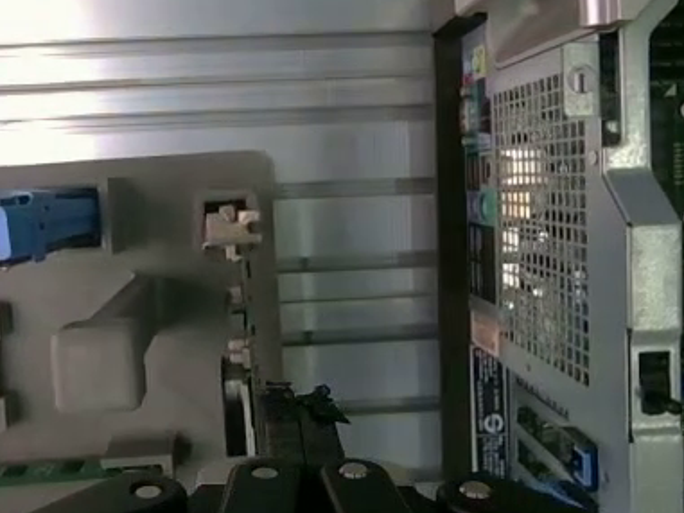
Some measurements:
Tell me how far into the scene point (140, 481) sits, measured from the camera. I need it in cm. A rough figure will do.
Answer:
10cm
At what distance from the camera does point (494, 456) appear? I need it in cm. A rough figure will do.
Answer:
39cm
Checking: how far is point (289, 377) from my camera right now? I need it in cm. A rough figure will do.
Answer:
39cm
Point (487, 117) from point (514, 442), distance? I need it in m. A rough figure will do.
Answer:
0.17m
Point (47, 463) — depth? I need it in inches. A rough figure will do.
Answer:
14in
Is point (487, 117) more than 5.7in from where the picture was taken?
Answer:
yes
